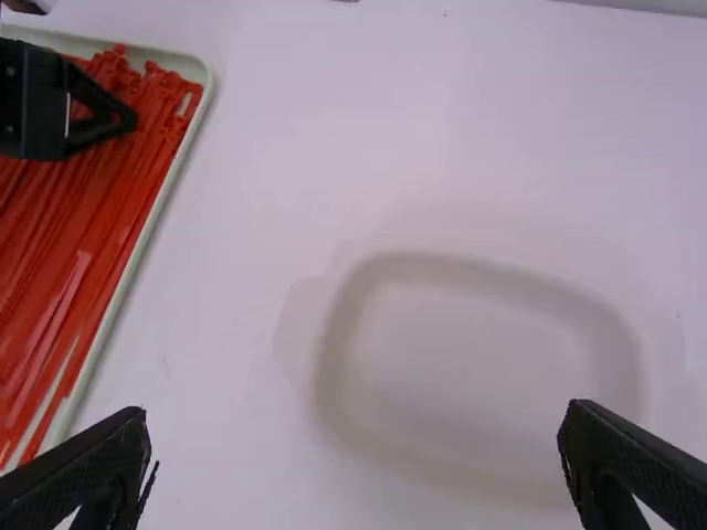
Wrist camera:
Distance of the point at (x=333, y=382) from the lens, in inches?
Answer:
11.4 in
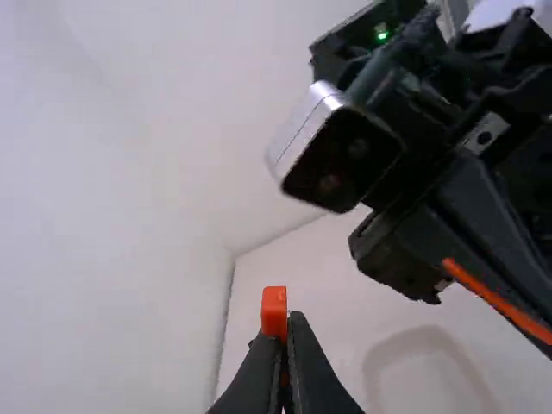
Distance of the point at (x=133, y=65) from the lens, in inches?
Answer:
30.7 in
